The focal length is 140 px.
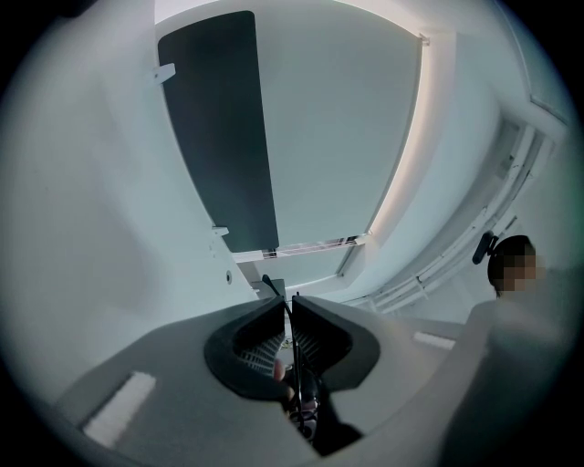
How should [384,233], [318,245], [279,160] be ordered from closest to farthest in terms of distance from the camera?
[279,160] → [384,233] → [318,245]

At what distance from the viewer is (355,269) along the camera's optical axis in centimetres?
133.0

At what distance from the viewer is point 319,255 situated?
1.178m

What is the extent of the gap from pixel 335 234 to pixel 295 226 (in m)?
0.324

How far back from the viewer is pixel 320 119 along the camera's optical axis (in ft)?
1.406

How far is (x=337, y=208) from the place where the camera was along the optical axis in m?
0.777

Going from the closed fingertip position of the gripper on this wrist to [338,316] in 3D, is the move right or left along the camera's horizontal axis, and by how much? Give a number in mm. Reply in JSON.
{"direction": "right", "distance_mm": 19}

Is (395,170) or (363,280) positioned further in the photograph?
(363,280)

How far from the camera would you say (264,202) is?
17.68 inches

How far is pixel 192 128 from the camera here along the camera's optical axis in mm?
253

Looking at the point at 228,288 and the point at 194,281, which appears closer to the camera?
the point at 194,281

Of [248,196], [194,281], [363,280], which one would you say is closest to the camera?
[194,281]

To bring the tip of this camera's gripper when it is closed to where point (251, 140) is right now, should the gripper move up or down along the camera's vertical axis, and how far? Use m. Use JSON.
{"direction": "up", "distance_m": 0.292}

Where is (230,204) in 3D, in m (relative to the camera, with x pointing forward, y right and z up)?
(0.438, -0.210, 0.095)

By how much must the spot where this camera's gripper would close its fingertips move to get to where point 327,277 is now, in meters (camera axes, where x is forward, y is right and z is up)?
(1.474, 0.410, -0.491)

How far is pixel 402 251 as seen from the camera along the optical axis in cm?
110.7

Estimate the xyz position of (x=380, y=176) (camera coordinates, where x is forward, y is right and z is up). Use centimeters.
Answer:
(65.8, 48.7, 31.3)

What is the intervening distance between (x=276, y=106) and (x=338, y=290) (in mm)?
1750

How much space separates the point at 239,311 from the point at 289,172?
0.588 metres

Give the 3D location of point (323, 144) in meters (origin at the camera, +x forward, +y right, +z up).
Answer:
(0.504, 0.128, 0.364)

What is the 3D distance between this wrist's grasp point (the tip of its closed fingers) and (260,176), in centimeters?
36.7

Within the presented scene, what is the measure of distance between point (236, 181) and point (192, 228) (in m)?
0.195

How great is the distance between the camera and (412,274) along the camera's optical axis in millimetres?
1480

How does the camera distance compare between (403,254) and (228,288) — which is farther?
(403,254)

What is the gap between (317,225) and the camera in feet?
2.800

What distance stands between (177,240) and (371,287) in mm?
2323

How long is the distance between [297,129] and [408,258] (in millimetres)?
1743
